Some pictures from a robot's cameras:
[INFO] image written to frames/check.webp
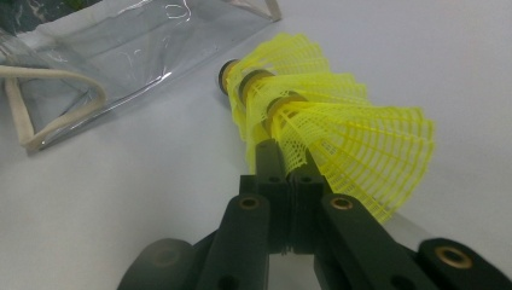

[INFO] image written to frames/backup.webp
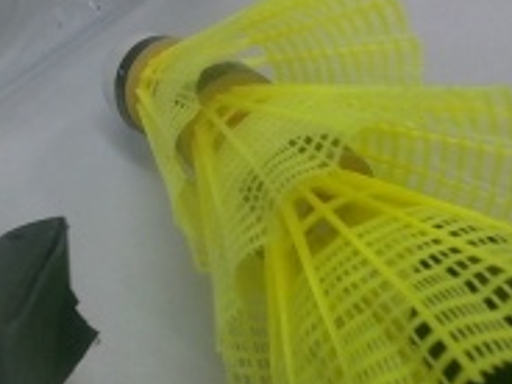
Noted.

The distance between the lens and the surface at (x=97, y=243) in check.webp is 14.2 cm.
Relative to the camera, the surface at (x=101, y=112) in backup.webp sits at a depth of 18.3 cm.
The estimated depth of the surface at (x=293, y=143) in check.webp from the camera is 9.6 cm.
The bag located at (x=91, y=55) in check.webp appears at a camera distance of 28.6 cm.
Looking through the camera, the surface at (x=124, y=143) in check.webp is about 18.8 cm away.
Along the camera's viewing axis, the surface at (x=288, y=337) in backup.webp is 8.2 cm out.
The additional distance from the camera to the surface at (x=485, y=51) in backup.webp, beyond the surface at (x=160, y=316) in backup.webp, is 4.7 cm.
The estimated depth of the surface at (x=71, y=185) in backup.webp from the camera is 16.5 cm.
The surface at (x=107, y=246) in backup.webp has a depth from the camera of 15.0 cm.
